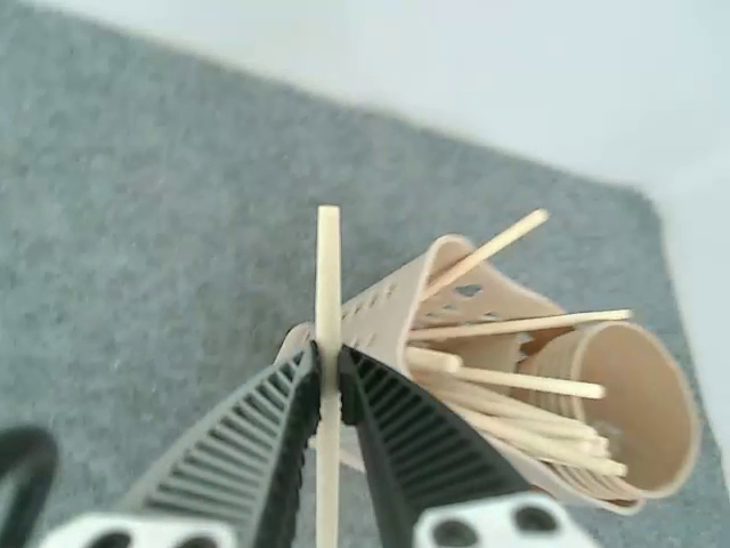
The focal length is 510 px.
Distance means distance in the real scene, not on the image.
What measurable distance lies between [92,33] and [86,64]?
2.5cm

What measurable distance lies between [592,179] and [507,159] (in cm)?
14.1

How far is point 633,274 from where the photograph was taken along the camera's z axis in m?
0.59

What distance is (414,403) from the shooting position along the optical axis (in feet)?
0.35

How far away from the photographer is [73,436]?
0.27 m

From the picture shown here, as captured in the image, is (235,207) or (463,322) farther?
(235,207)

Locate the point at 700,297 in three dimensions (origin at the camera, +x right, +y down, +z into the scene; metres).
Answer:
(0.397, 0.026, 0.607)

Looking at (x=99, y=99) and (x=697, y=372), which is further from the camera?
(x=697, y=372)

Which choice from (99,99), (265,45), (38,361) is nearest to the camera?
(38,361)

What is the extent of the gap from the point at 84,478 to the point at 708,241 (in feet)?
2.17

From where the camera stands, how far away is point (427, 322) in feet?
0.93

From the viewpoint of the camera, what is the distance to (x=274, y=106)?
1.315 feet

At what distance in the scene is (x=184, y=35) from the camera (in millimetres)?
365

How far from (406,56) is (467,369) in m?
0.27

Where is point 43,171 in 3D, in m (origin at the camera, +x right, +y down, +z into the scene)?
(-0.186, -0.060, 0.301)

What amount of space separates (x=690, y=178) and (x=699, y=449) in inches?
12.22

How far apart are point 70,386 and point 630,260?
1.876ft

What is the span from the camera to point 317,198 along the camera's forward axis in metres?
0.40

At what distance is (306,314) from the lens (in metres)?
0.36

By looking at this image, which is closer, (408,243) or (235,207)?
(235,207)

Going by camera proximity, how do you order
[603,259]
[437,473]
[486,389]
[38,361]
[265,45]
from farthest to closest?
[603,259]
[265,45]
[38,361]
[486,389]
[437,473]

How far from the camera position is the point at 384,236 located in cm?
41.9

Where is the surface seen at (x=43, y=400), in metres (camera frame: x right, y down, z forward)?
(-0.165, 0.065, 0.268)
